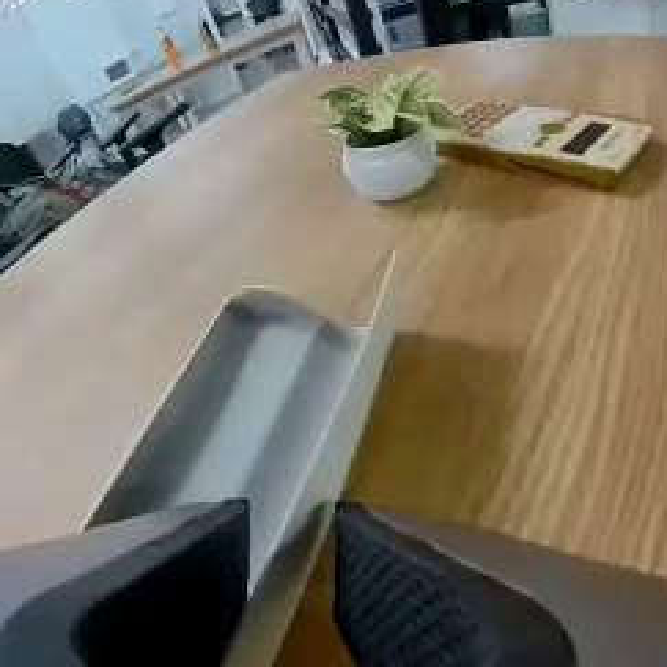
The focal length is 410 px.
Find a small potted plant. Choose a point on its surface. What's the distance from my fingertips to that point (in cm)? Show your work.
Where the fingertips would meet: at (272, 496), depth ≈ 10.7 cm
Small potted plant: at (391, 124), depth ≈ 21.7 cm
Ahead = object depth − fingertip depth = 21.7 − 10.7 = 11.0 cm
Right of the fingertips ≈ 5.8 cm
Down from the fingertips ≈ -15.0 cm
Total distance = √(ahead² + right² + down²) = √(11.0² + 5.8² + (-15.0)²) = 19.5 cm
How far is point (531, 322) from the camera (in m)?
0.17
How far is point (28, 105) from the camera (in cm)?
436.0
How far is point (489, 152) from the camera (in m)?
0.26
